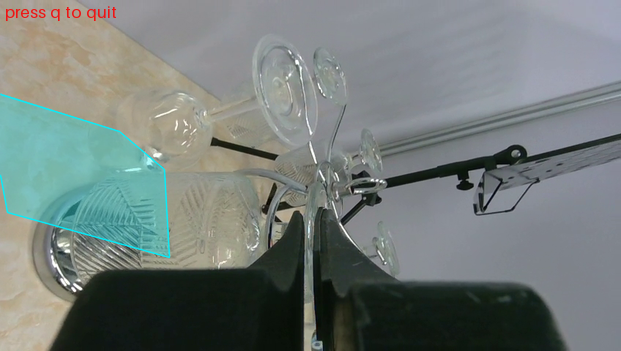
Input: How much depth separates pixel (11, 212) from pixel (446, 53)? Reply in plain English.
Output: by 277 millimetres
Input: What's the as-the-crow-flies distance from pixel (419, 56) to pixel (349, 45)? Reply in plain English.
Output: The distance is about 145 millimetres.
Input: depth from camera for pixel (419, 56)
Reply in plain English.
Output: Depth: 610 millimetres.
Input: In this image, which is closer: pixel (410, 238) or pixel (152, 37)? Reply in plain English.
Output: Should be pixel (152, 37).
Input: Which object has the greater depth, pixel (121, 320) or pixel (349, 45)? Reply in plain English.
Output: I'd go with pixel (349, 45).
